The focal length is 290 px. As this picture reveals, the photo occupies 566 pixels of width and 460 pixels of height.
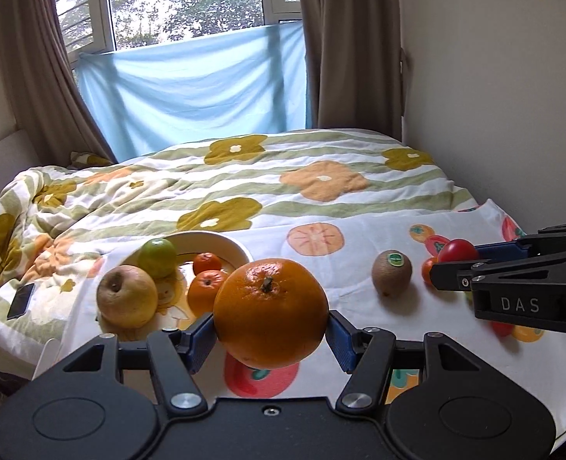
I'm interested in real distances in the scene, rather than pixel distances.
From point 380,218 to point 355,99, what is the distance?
3.916 feet

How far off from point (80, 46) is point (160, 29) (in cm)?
48.9

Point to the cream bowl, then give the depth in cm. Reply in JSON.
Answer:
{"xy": [234, 244], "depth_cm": 35.8}

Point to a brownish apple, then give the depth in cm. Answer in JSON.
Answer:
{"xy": [127, 296], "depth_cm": 25.7}

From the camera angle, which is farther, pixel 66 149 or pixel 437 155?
pixel 66 149

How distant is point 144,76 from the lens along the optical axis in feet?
4.24

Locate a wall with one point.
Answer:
(509, 99)

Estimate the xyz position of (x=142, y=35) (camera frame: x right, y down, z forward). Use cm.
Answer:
(-74.6, -108.9, 117.7)

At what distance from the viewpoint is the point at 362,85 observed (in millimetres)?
1364

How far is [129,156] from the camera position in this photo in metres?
1.51

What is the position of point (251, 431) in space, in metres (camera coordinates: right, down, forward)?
(-0.006, 0.042, 0.049)

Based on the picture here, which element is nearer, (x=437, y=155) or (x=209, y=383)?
(x=209, y=383)

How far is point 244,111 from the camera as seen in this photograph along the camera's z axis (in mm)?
1515

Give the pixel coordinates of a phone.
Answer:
(21,301)

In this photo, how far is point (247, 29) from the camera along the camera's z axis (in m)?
1.26

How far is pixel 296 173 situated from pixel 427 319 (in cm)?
75.9

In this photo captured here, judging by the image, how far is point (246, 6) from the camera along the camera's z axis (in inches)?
47.57

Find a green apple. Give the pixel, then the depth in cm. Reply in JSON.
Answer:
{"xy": [157, 257], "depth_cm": 33.1}

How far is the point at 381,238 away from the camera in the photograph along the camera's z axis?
0.40m

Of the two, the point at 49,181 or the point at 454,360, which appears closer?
the point at 454,360

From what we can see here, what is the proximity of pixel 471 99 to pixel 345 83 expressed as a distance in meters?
0.66

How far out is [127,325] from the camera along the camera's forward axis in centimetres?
25.8
